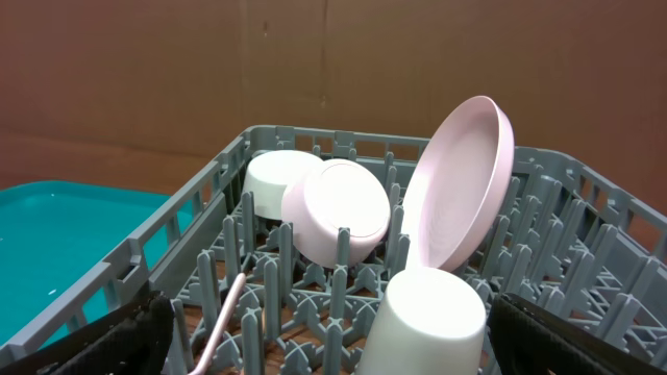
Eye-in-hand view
What's the distance to the cup near (x=433, y=317) from the camera position, in inches? 7.2 inches
Which object has the greater depth, point (x=130, y=294) or point (x=349, y=320)? point (x=349, y=320)
Give the depth of point (x=587, y=107) relative to the camera. Answer in inches. 20.3 inches
